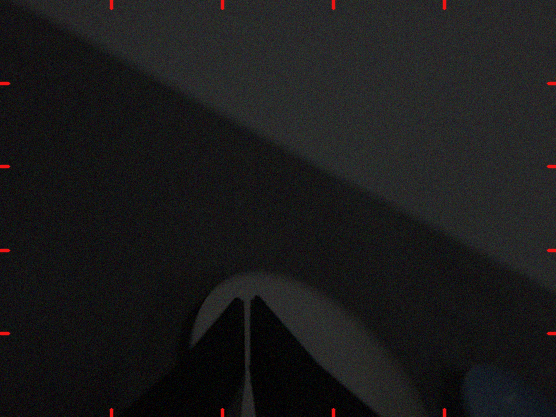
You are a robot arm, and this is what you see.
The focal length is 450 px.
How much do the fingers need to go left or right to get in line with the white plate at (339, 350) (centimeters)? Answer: Roughly 7.8 cm to the right for the white plate at (339, 350).
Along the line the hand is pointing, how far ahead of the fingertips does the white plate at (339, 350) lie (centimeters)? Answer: About 21.2 cm, forward only.
